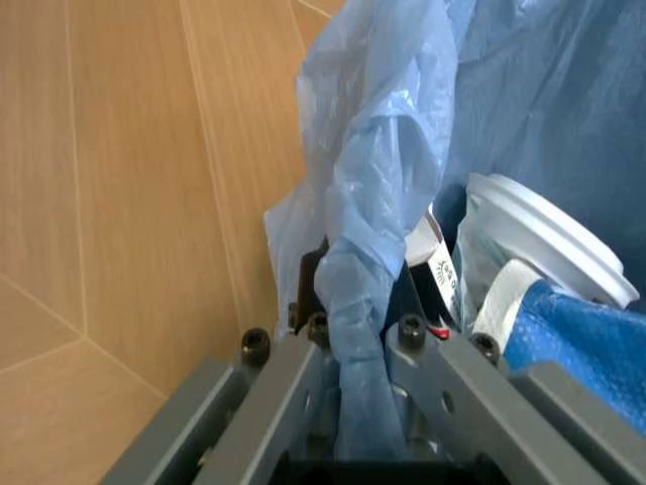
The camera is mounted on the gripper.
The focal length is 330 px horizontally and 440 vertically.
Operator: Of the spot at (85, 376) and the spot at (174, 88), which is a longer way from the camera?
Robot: spot at (174, 88)
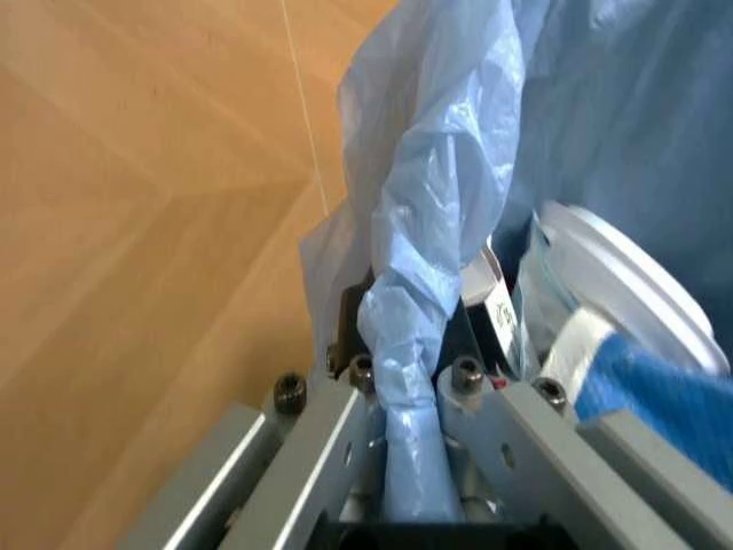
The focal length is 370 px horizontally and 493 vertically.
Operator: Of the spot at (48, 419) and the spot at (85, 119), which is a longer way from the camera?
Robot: spot at (85, 119)
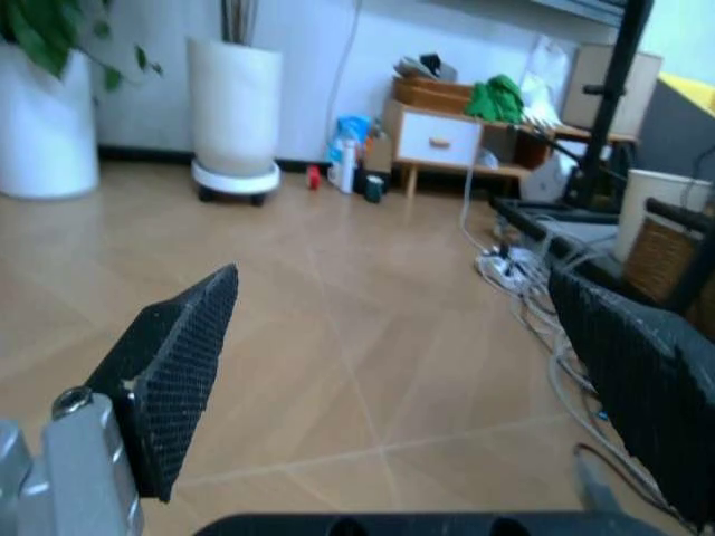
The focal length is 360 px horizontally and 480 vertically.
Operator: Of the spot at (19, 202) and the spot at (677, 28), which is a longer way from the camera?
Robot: spot at (677, 28)
